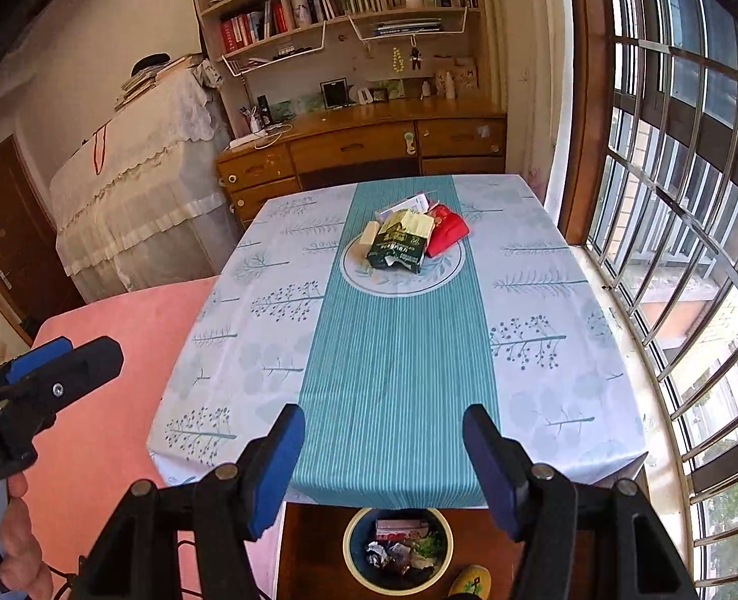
depth from camera for the bin @ (397, 547)
Round it.
Answer:
61 centimetres
Estimate the real-world distance between the yellow slipper @ (471, 580) and the red wrapper @ (448, 228). Round it.
Answer:
84 centimetres
Say the depth of the dark green carton @ (397, 249). Round it.
Answer:
45 centimetres
Find the real distance, not the image one, between the bin @ (397, 547) and the pale block @ (368, 234). Round it.
Answer:
74 centimetres
How far does the camera sit from the red wrapper @ (448, 228)? Round it.
Answer:
49 centimetres
As seen in the photo, which lies farther from the camera: the yellow slipper @ (471, 580) or the spot at (376, 161)?
Answer:
The spot at (376, 161)
Give the depth of the pale block @ (368, 234) relative to the camera. Round it.
Answer:
50 centimetres
In this photo, does the spot at (366, 164) lie less than 220 centimetres from the point the shot was taken from? Write 1 for yes and 0 for no.
Answer:
1
